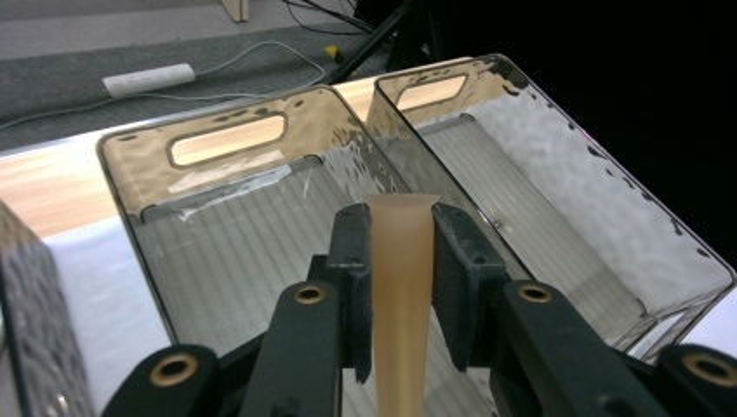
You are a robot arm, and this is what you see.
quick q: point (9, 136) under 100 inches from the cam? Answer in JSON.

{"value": true}

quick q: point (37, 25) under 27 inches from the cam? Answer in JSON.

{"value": false}

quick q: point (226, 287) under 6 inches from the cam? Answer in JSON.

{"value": false}

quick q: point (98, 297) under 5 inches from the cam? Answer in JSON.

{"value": false}

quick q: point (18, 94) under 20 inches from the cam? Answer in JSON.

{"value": false}

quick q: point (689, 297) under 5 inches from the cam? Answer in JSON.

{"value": false}

